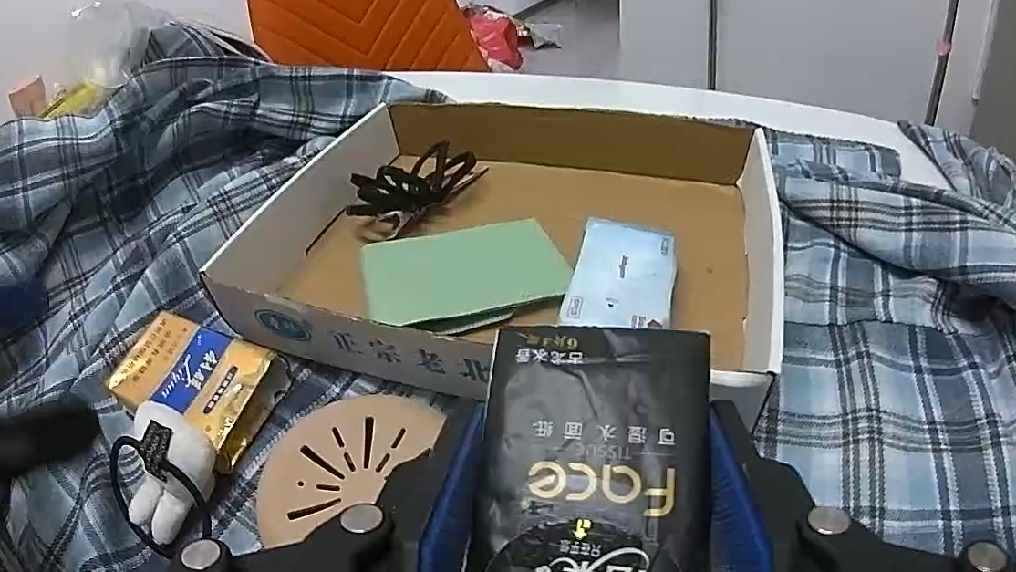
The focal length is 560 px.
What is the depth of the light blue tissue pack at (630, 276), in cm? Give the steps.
Physical size ≈ 4.2 cm
Edges: (574, 270), (675, 282)
Size in pixels = √((675 − 574)² + (282 − 270)²) = 102 px
Distance from the camera = focal length × physical size ÷ size in pixels = 560 × 4.2 ÷ 102 = 23.1 cm
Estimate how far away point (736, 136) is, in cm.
30.6
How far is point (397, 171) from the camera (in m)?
0.290
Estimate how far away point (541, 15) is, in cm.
343.4
